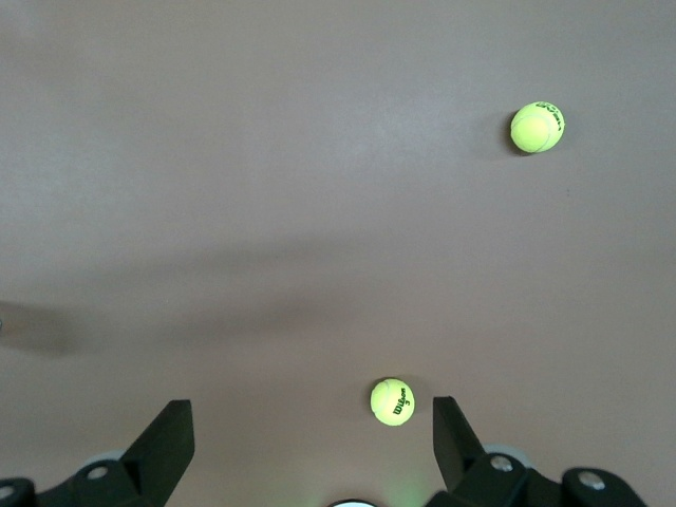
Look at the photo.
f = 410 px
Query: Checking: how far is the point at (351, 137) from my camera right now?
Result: around 59.8 cm
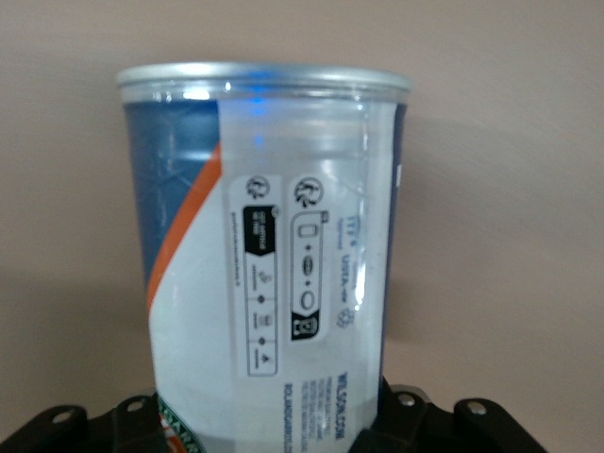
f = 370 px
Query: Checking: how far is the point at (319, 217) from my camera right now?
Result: around 8.7 cm
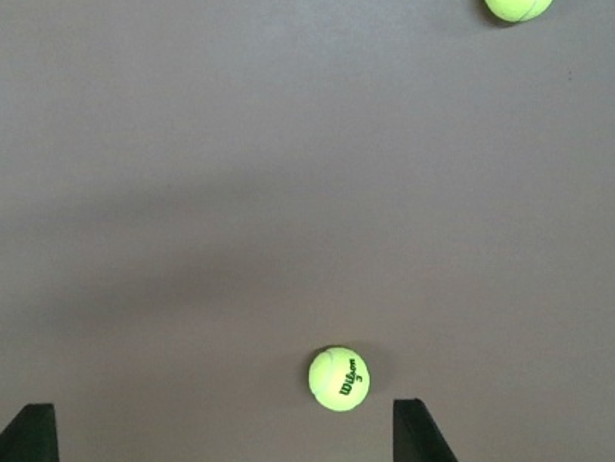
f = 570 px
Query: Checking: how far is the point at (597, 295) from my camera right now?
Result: around 69.0 cm
